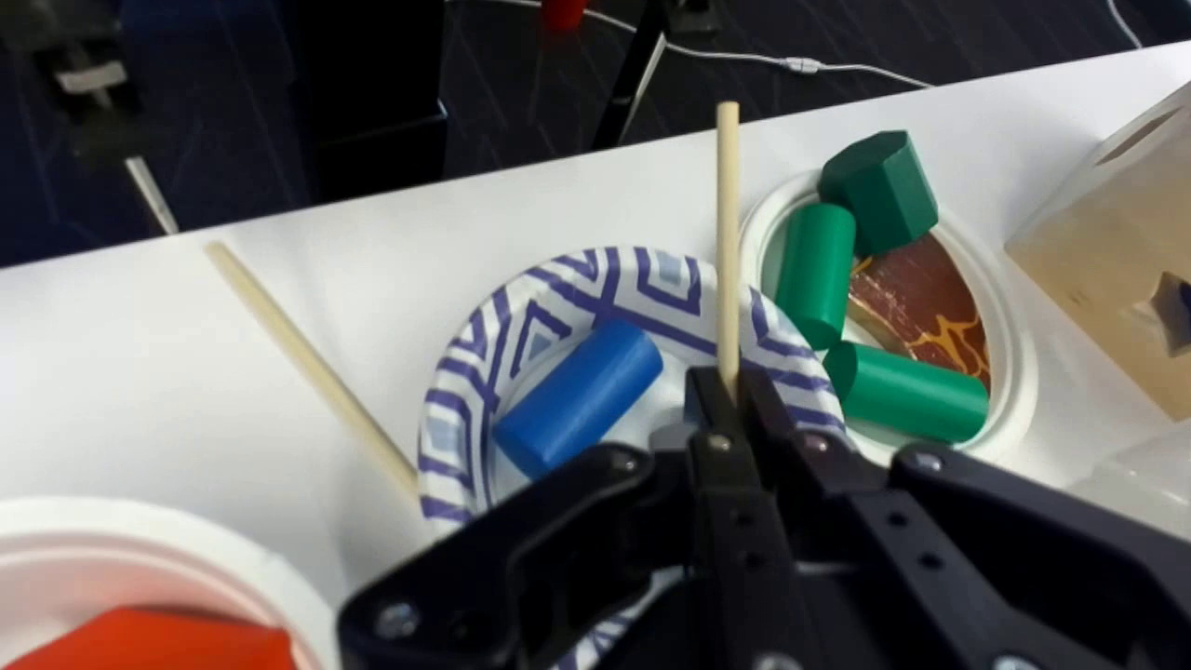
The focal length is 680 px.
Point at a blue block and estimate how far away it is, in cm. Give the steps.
Position in the image: (564, 417)
Opposite edges: (515, 462), (648, 336)
Size in the image = √((648 - 515)² + (462 - 336)²) = 183 px
True size ≈ 6.4 cm
Depth = focal length · true size / size in the image = 680 · 6.4 / 183 = 23.8 cm
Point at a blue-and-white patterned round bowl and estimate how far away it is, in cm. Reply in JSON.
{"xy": [647, 287], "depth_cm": 25.5}
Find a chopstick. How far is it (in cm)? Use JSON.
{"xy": [258, 301], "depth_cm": 24.1}
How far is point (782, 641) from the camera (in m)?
0.073
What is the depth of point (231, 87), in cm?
111.3
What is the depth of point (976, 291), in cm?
33.0
